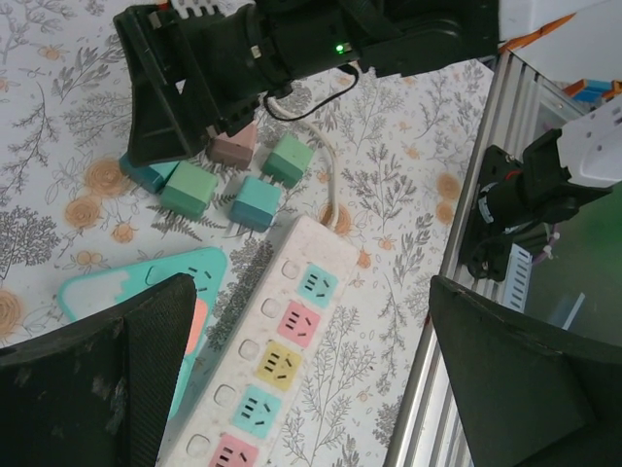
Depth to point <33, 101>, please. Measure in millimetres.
About 357 mm.

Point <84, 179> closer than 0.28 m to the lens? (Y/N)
N

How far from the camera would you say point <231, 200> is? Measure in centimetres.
I'd estimate 40 cm.

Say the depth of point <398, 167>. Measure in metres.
Looks like 0.49 m.

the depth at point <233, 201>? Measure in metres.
Looks like 0.38 m.

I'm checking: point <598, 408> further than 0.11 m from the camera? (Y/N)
N

